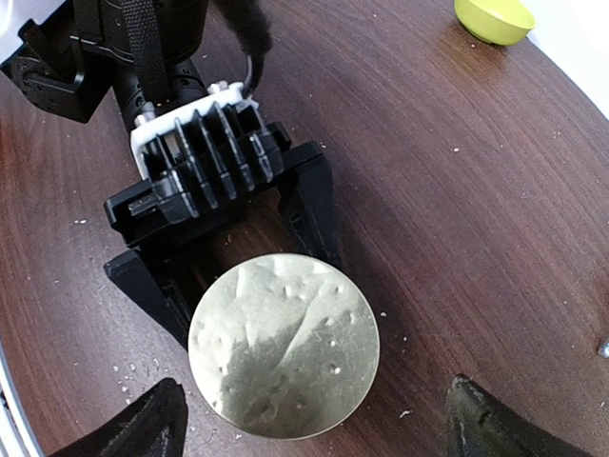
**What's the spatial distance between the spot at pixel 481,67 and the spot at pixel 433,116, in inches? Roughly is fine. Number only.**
5

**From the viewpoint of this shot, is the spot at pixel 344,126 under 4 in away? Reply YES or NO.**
NO.

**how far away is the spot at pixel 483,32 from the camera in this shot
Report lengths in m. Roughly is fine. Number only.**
0.30

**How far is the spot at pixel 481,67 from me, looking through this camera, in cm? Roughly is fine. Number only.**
30

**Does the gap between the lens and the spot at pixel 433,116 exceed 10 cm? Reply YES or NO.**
YES.

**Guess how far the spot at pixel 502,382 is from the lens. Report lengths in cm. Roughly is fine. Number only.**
18

